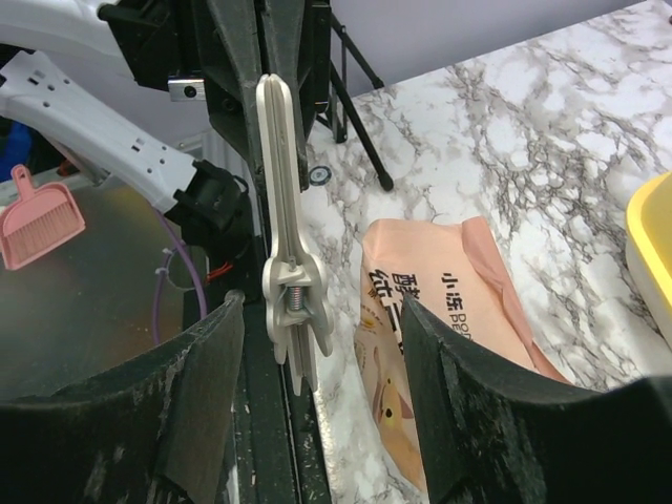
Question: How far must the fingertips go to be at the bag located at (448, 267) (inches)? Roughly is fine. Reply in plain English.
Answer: About 9 inches from the bag located at (448, 267).

